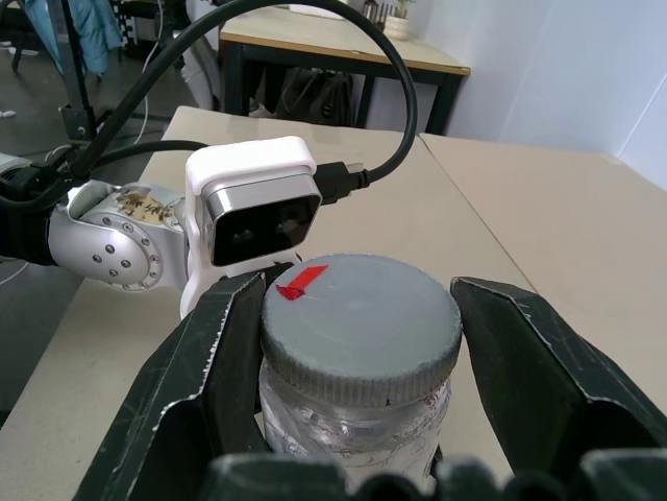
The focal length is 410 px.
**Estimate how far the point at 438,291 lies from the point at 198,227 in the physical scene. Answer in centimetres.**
10.0 centimetres

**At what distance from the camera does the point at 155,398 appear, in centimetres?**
6.0 centimetres

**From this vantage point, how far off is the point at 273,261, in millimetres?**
183 millimetres

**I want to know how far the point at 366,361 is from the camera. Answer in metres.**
0.081 metres

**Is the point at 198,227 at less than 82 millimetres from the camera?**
no

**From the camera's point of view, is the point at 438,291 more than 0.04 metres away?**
yes

